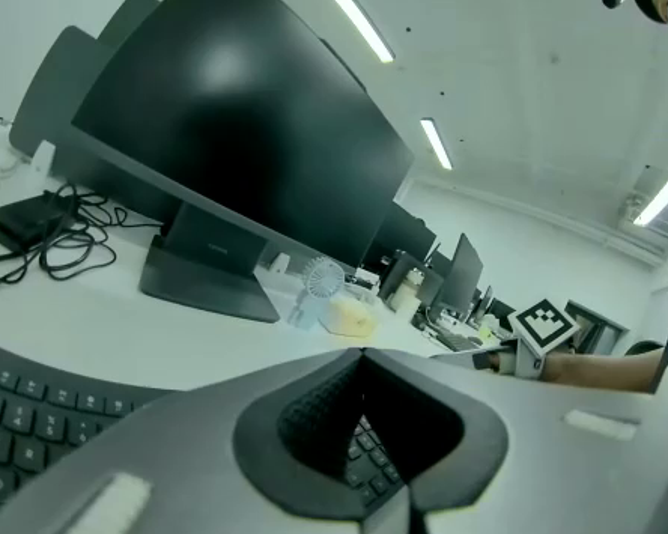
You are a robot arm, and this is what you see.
Query: the camera and the surface at 480,193 more than 200 cm apart? Write 1 for yes and 0 for no.
Result: 1
Query: At what distance from the camera does the surface at 373,121 appear? Round it.
Result: ~37 cm
Query: Please tell me the depth of the surface at 184,104 as seen from the camera. Round it.
Result: ~21 cm
Query: What's nearer the camera in this picture, the surface at 509,158 or the surface at 357,100?
Result: The surface at 357,100
Query: Could you estimate how far the surface at 405,226 is from the camera? Round it.
Result: ~119 cm
Query: Estimate how far from the lens the surface at 441,77 is. Round it.
Result: ~218 cm
Query: Please determine how far apart the surface at 184,104 and the surface at 357,100 are. Round it.
Result: ~28 cm
Query: How far off is the surface at 373,121 from the surface at 405,226? Round it.
Result: ~88 cm
